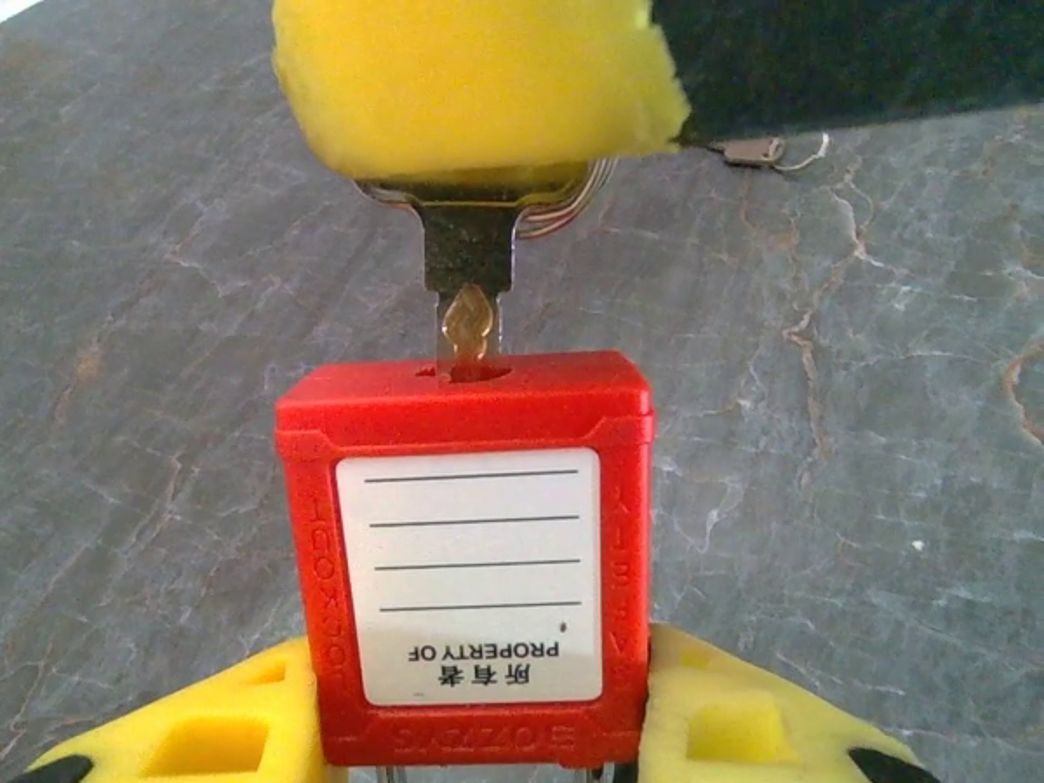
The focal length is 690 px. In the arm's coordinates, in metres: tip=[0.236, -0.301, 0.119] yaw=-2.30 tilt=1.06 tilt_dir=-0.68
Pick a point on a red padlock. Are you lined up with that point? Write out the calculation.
Red padlock: at (467, 557)
Where the gripper would land if lowered straight down: (487, 672)
Offset right in the image ≈ 0.002 m
Offset up in the image ≈ 0.006 m
Image right, in the arm's axes = (cos(yaw), sin(yaw)) = (cos(-2.30), sin(-2.30)) = (-0.666, -0.746)
Image up, in the arm's axes = (-sin(yaw), cos(yaw)) = (0.746, -0.666)
Move = offset right × image right + offset up × image up = 0.002 × (-0.666, -0.746) + 0.006 × (0.746, -0.666) = (0.003, -0.005) m
Goal = tip + move = (0.236, -0.301) + (0.003, -0.005) = (0.239, -0.306) m
Length of the move = √(0.003² + (-0.005)²) = 0.006 m
Lined up (within 0.02 m)? 0.006 < 0.02, so yes
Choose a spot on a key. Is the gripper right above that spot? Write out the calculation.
Key: at (467, 294)
Where the gripper would land if lowered straight down: (487, 672)
Offset right in the image ≈ 0.004 m
Offset up in the image ≈ 0.029 m
Image right, in the arm's axes = (cos(yaw), sin(yaw)) = (cos(-2.30), sin(-2.30)) = (-0.666, -0.746)
Image up, in the arm's axes = (-sin(yaw), cos(yaw)) = (0.746, -0.666)
Move = offset right × image right + offset up × image up = 0.004 × (-0.666, -0.746) + 0.029 × (0.746, -0.666) = (0.019, -0.022) m
Goal = tip + move = (0.236, -0.301) + (0.019, -0.022) = (0.255, -0.323) m
Length of the move = √(0.019² + (-0.022)²) = 0.029 m
Lined up (within 0.02 m)? 0.029 ≥ 0.02, so no
